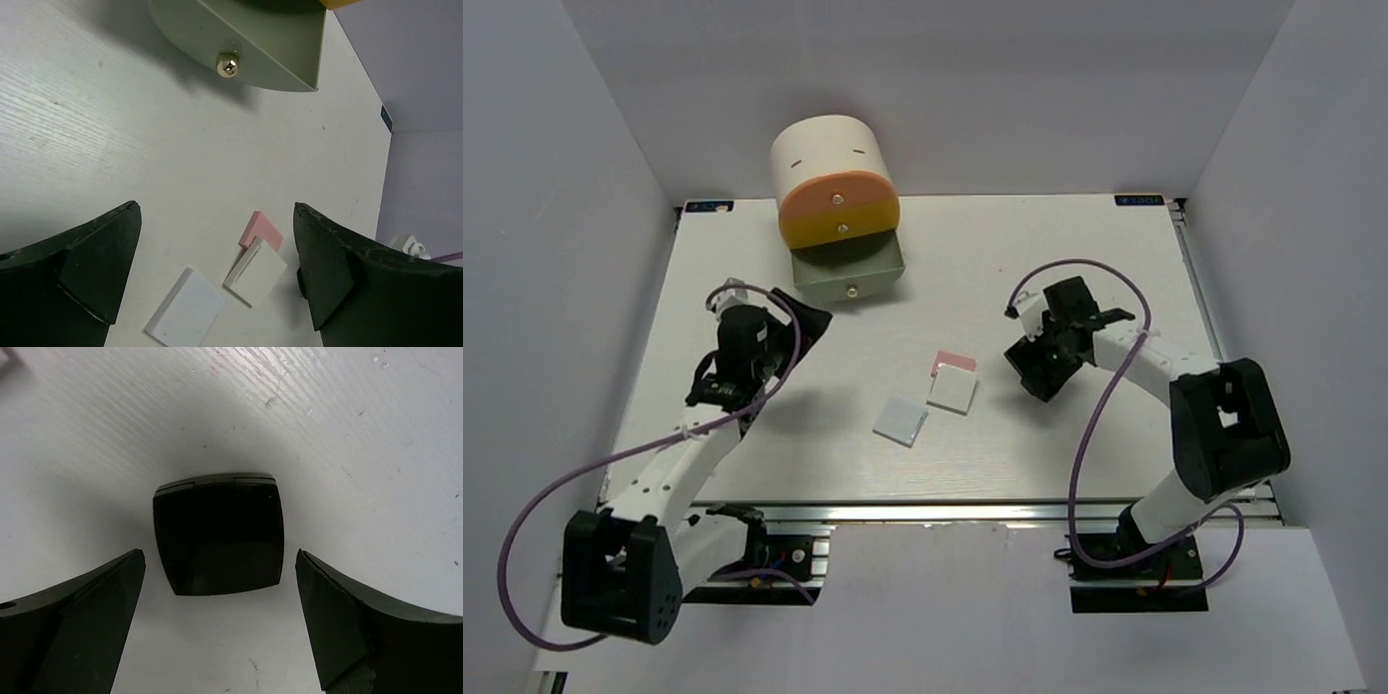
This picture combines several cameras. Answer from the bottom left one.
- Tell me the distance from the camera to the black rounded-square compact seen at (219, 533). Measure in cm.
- 14.7 cm
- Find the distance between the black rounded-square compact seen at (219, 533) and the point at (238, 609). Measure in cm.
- 7.4 cm
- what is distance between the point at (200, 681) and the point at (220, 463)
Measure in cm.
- 18.0 cm
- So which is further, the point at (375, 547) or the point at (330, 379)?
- the point at (375, 547)
